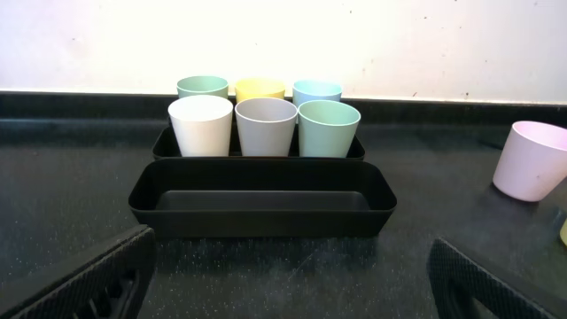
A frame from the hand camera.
The arm must reach the green cup at pixel (331, 113), starting from the white cup at pixel (199, 112); which direction across the image is that, right or left?
=> right
Trimming a strip off just one side edge, which side, left or right, would you crop to cut out the white cup at pixel (199, 112) but keep the green cup at pixel (331, 113)?
=> left
